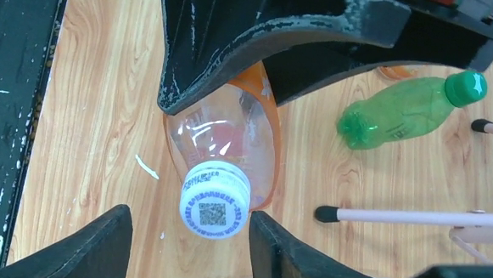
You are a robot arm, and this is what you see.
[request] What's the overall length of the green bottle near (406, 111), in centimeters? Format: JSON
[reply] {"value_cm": 16.0}
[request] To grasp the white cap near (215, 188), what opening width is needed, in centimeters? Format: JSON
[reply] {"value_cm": 2.9}
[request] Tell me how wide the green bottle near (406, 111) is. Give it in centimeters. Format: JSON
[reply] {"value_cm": 5.9}
